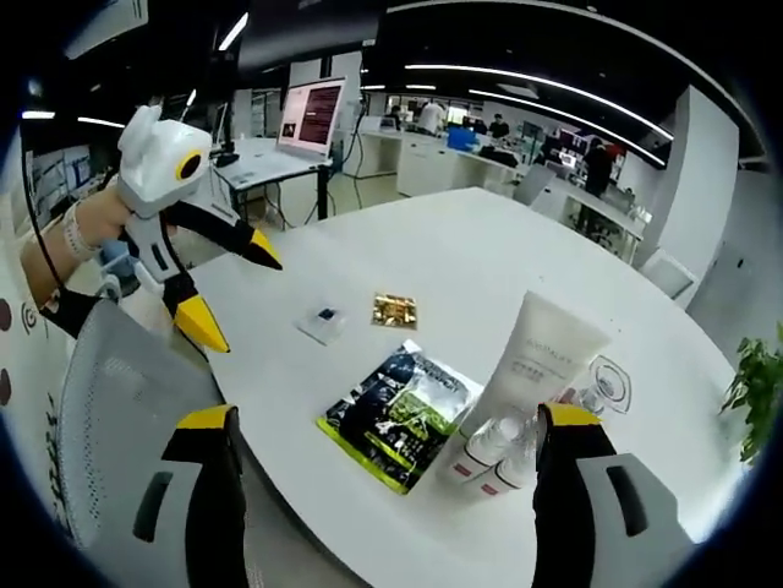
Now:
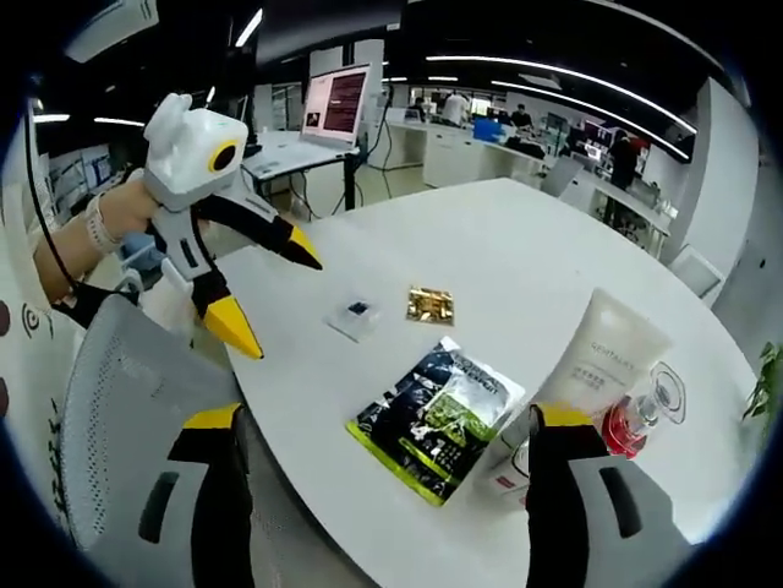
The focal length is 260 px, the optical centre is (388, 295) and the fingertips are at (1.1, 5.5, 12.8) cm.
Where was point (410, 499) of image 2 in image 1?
[377, 488]
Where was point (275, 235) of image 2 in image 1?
[238, 238]
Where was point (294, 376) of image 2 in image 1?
[267, 376]
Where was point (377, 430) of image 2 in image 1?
[345, 425]
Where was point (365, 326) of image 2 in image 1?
[332, 330]
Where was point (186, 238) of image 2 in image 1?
[156, 242]
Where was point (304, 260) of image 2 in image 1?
[265, 261]
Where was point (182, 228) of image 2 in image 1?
[153, 233]
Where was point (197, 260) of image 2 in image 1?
[167, 263]
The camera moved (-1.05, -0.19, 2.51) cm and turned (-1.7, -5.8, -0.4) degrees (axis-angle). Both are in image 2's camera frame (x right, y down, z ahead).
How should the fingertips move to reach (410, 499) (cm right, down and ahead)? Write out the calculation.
Same point in image 1: (377, 488)
Lens distortion: too large to triangulate
Depth by eye ~ 17.1 cm
Right of the camera ~ 1.9 cm
Down from the camera ~ 17.4 cm
From the fingertips = (right, down, depth) - fingertips = (1.9, 17.4, 17.1) - (1.1, 5.5, 12.8) = (0.8, 11.9, 4.3) cm
Between the fingers? no
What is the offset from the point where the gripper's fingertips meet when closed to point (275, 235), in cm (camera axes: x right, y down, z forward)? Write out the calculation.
Same point in image 1: (238, 238)
Lens distortion: too large to triangulate
Depth by eye ~ 22.3 cm
Right of the camera ~ -10.5 cm
Down from the camera ~ -5.6 cm
From the fingertips = (right, down, depth) - fingertips = (-10.5, -5.6, 22.3) - (1.1, 5.5, 12.8) = (-11.6, -11.1, 9.5) cm
Between the fingers? no
